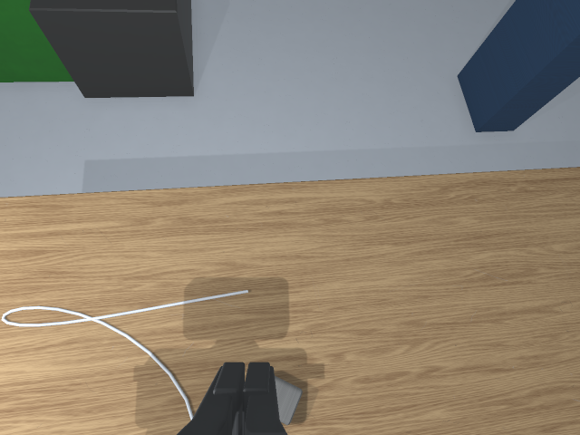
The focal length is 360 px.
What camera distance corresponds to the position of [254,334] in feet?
1.36

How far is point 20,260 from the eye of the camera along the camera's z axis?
414 millimetres

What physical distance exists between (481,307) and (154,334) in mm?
402

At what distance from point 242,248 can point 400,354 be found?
22.9cm

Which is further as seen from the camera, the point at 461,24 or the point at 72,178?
the point at 461,24

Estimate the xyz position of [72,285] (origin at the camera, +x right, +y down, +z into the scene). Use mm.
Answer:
(-249, 78, 411)

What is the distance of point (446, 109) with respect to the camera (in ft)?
4.97

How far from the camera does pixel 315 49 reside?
154.4 cm

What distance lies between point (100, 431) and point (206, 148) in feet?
3.51

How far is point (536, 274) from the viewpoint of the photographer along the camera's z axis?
48.4 cm

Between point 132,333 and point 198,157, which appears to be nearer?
point 132,333

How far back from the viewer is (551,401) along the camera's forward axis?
0.43m

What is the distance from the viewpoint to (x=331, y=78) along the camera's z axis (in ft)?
4.92

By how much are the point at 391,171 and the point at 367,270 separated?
995 millimetres

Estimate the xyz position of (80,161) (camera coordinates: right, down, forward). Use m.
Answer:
(-0.728, -0.193, 1.244)

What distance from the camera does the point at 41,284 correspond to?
407 mm

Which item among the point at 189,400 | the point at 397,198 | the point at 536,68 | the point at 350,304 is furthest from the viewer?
the point at 536,68
